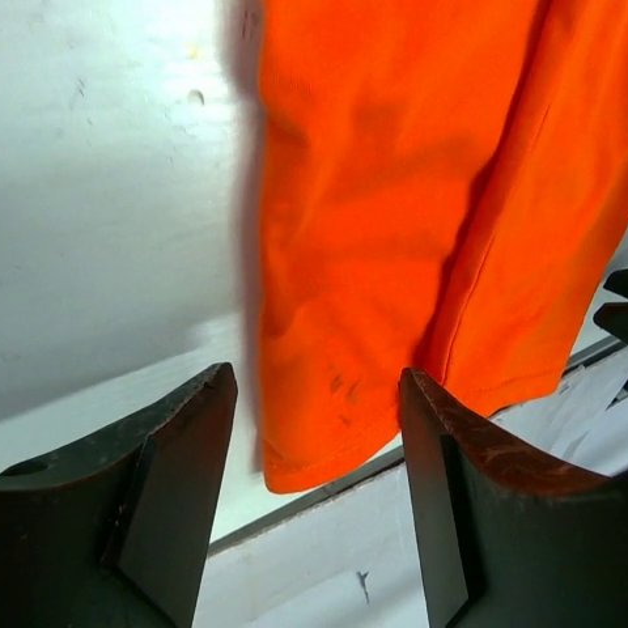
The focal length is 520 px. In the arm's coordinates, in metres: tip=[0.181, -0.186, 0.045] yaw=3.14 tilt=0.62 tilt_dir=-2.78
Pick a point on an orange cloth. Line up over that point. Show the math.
Orange cloth: pixel (461, 153)
Going straight down, the gripper lands at: (278, 336)
Error right in the image ~ 0.070 m
Error up in the image ~ 0.045 m
Image right, in the arm's axes = (cos(yaw), sin(yaw)) = (cos(3.14), sin(3.14)) = (-1.000, 0.002)
Image up, in the arm's axes = (-sin(yaw), cos(yaw)) = (-0.002, -1.000)
Move = error right * image right + error up * image up = 0.070 * (-1.000, 0.002) + 0.045 * (-0.002, -1.000) = (-0.070, -0.045) m
Target = tip + move = (0.181, -0.186) + (-0.070, -0.045) = (0.111, -0.231) m
Distance to move = sqrt((-0.070)**2 + (-0.045)**2) = 0.083 m
Lined up to begin with (within 0.02 m)? 0.083 >= 0.02, so no
